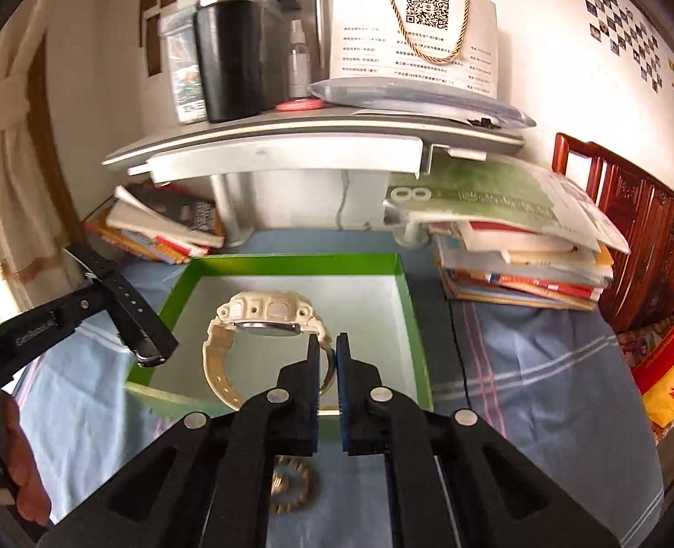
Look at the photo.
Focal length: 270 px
A string stretched from point (482, 334) to point (181, 326) would measure 37.6 centimetres.
From the lens, point (282, 101) is about 28.1 centimetres away.
The estimated depth of point (200, 166) from the camera is 20.3 centimetres.
In this photo, of point (239, 132) and point (521, 169), the one closer to the camera is point (239, 132).
The distance from the camera to point (181, 326) is 29.6 centimetres.
